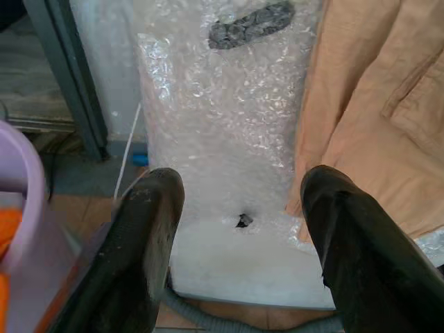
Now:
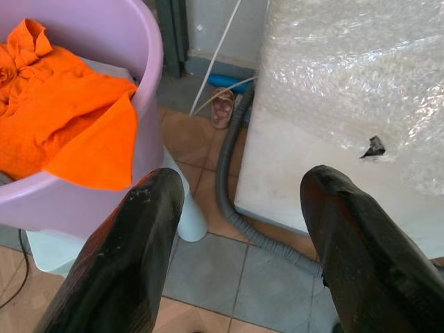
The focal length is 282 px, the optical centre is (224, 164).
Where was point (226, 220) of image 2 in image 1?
[169, 308]
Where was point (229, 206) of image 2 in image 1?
[170, 293]
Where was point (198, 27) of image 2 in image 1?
[114, 113]
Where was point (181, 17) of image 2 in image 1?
[94, 107]
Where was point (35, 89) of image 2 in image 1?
out of view
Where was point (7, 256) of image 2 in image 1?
out of view
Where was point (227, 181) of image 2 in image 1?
hidden
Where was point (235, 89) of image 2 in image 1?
hidden
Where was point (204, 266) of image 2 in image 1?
out of view
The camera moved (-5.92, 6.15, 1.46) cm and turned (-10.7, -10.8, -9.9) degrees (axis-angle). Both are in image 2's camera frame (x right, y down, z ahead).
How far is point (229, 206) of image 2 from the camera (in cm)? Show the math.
Match in image 1: (170, 293)
Lens distortion: small
With the camera's turn undone = (170, 293) rotated by (10.7, 10.8, 9.9) degrees = (210, 226)
Disparity in y = 226 − 206 = 20 px
Pixels from centre = 226 − 164 = 62 px
Depth = (focal length × move down − pixels from centre × move ahead) / disparity = (282 × 6.15 − 62 × 1.46) / 20 = (1734.3 − 90.52) / 20 = 1643.78 / 20 = 82.2 cm
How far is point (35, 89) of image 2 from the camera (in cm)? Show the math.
Match in image 1: out of view, so can't triangulate
Depth ≈ 33.4 cm
